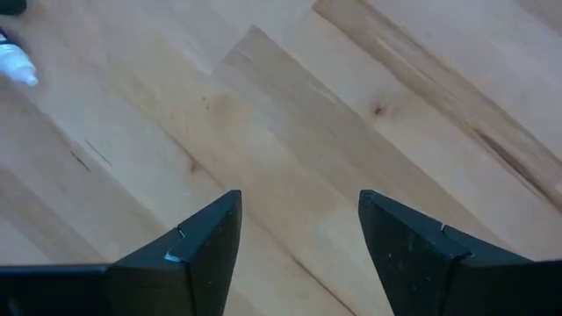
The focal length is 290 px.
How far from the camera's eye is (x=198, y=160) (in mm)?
183

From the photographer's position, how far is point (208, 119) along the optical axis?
0.182m

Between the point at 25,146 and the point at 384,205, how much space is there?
227 mm

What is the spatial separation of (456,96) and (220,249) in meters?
0.168

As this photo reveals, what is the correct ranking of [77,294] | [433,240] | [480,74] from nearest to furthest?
[77,294]
[433,240]
[480,74]

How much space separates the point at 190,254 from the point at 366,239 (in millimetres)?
63

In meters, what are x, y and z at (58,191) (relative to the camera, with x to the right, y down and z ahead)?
(-0.147, 0.022, 0.188)

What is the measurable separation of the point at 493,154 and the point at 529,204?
0.124ft

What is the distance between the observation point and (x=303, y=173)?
17.9cm

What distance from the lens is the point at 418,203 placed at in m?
0.176

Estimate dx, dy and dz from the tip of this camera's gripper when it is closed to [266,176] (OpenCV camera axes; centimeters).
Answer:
(-1.9, -0.7, 7.1)

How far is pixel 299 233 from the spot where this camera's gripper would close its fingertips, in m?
0.077

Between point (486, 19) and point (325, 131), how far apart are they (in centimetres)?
11.8

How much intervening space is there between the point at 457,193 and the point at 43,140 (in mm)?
268

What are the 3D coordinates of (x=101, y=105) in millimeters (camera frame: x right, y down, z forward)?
(-117, -34, 185)

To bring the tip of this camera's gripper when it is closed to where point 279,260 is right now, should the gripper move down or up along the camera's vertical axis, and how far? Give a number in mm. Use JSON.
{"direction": "down", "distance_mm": 46}

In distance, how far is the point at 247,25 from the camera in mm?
179

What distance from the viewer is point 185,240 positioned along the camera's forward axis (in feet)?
0.221

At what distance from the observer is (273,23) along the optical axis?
0.585 feet

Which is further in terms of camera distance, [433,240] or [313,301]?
[313,301]

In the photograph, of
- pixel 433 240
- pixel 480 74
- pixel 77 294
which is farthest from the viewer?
pixel 480 74

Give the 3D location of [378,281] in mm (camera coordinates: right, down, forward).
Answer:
(61, 77, 178)

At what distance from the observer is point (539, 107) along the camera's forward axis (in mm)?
171

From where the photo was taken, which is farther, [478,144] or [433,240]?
[478,144]

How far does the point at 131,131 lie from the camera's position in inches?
7.26

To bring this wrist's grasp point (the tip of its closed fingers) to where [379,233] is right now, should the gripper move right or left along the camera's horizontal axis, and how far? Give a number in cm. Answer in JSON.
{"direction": "right", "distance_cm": 2.1}
